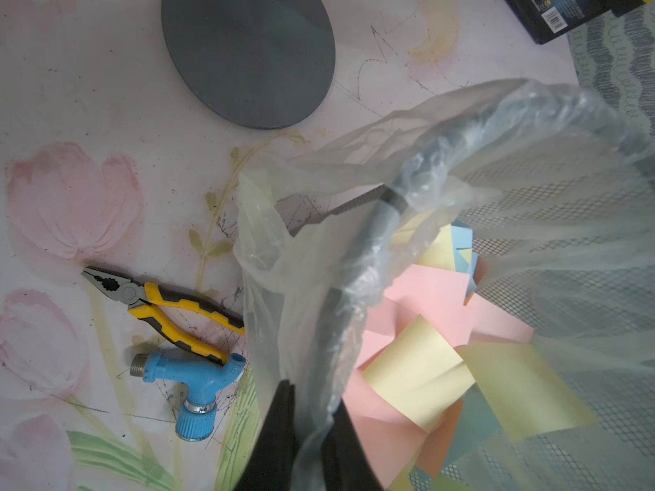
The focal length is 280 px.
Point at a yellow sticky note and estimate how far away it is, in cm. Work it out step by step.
Position in the image: (534, 403)
Edge pixels: (491, 407), (553, 369)
Span in the image = √((553 − 491)² + (407 − 369)²) = 73 px
Physical span ≈ 5.0 cm
Distance = focal length × physical span / span in the image = 280 × 5.0 / 73 = 19.2 cm
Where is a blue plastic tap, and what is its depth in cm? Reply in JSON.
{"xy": [206, 377], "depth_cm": 28.9}
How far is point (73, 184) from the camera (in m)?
0.269
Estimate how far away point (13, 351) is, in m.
0.254
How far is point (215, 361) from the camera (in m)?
0.303
